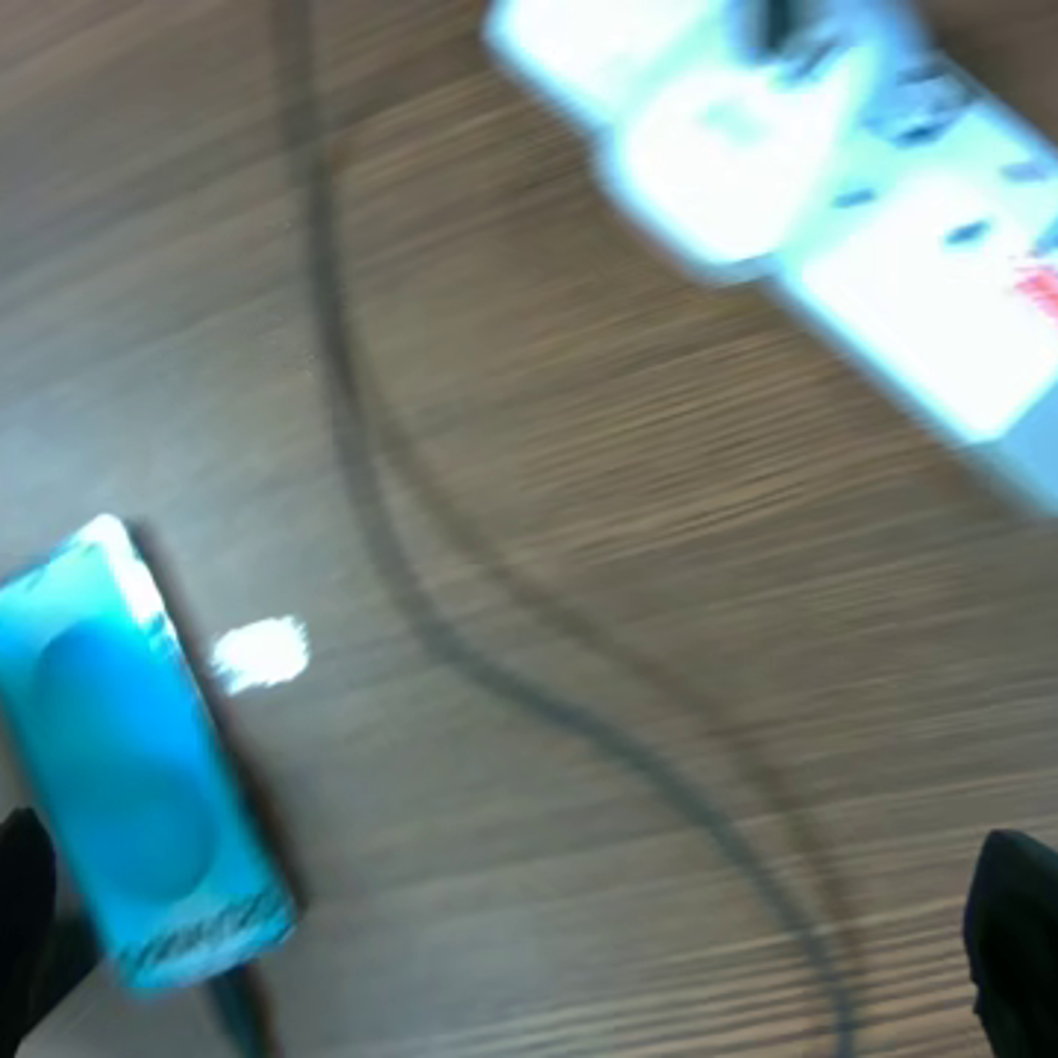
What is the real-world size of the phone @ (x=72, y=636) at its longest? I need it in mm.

around 144 millimeters

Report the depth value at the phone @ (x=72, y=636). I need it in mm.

around 313 millimeters

